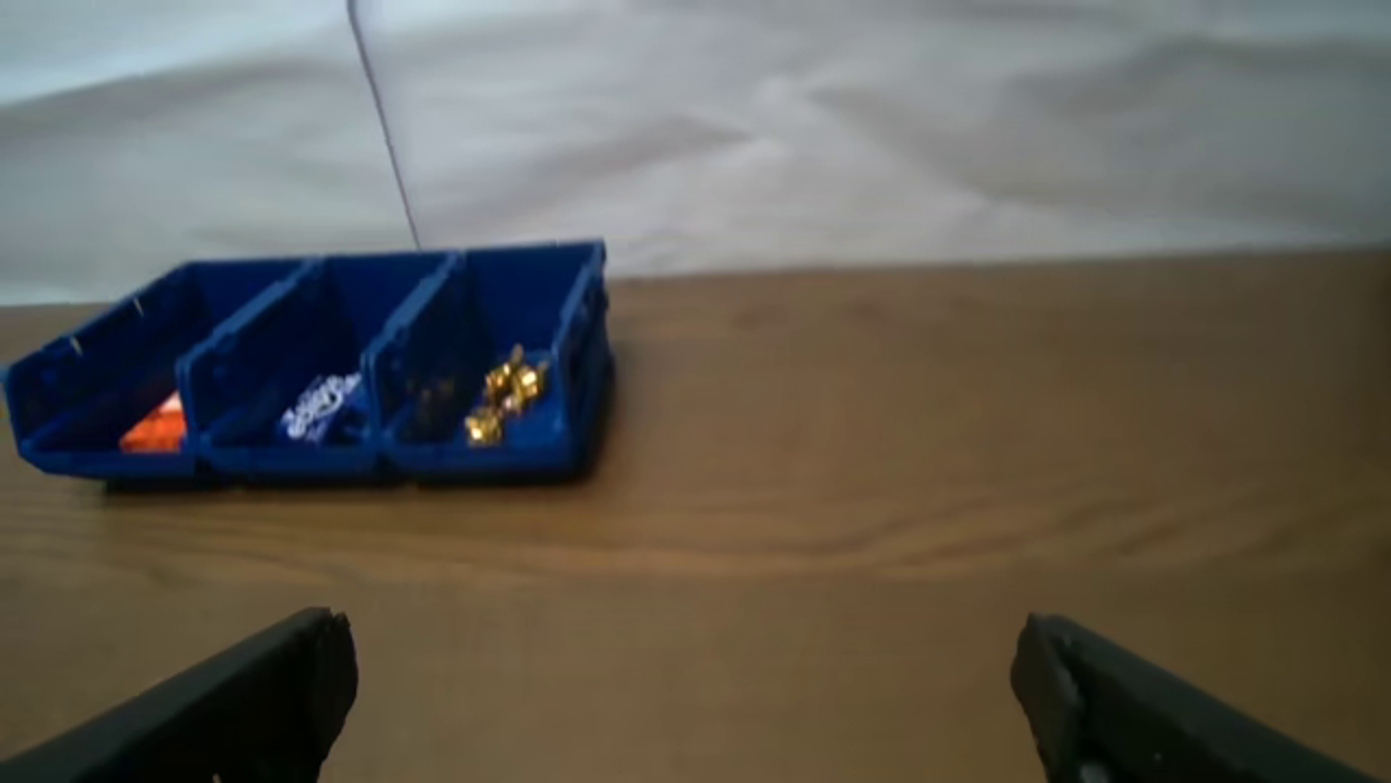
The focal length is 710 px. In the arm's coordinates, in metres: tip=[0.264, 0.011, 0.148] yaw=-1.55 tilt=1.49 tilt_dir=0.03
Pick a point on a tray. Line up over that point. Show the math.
Tray: pixel (500, 462)
Spot straight below the gripper: below the image
Error right in the image ~ -0.113 m
Error up in the image ~ 0.215 m
Image right, in the arm's axes = (cos(yaw), sin(yaw)) = (cos(-1.55), sin(-1.55)) = (0.021, -1.000)
Image up, in the arm's axes = (-sin(yaw), cos(yaw)) = (1.000, 0.021)
Move = error right * image right + error up * image up = -0.113 * (0.021, -1.000) + 0.215 * (1.000, 0.021) = (0.213, 0.118) m
Target = tip + move = (0.264, 0.011) + (0.213, 0.118) = (0.477, 0.129) m
Distance to move = sqrt(0.213**2 + 0.118**2) = 0.244 m
Lined up already (within 0.02 m)? 0.244 >= 0.02, so no
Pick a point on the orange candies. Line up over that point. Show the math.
Orange candies: pixel (151, 427)
Spot straight below the gripper: below the image
Error right in the image ~ -0.325 m
Error up in the image ~ 0.256 m
Image right, in the arm's axes = (cos(yaw), sin(yaw)) = (cos(-1.55), sin(-1.55)) = (0.021, -1.000)
Image up, in the arm's axes = (-sin(yaw), cos(yaw)) = (1.000, 0.021)
Move = error right * image right + error up * image up = -0.325 * (0.021, -1.000) + 0.256 * (1.000, 0.021) = (0.249, 0.330) m
Target = tip + move = (0.264, 0.011) + (0.249, 0.330) = (0.513, 0.341) m
Distance to move = sqrt(0.249**2 + 0.330**2) = 0.413 m
Lined up already (within 0.02 m)? 0.413 >= 0.02, so no
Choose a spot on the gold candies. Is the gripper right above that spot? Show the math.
Gold candies: pixel (498, 401)
Spot straight below the gripper: below the image
Error right in the image ~ -0.137 m
Error up in the image ~ 0.296 m
Image right, in the arm's axes = (cos(yaw), sin(yaw)) = (cos(-1.55), sin(-1.55)) = (0.021, -1.000)
Image up, in the arm's axes = (-sin(yaw), cos(yaw)) = (1.000, 0.021)
Move = error right * image right + error up * image up = -0.137 * (0.021, -1.000) + 0.296 * (1.000, 0.021) = (0.293, 0.143) m
Target = tip + move = (0.264, 0.011) + (0.293, 0.143) = (0.557, 0.154) m
Distance to move = sqrt(0.293**2 + 0.143**2) = 0.326 m
Lined up (within 0.02 m)? 0.326 >= 0.02, so no
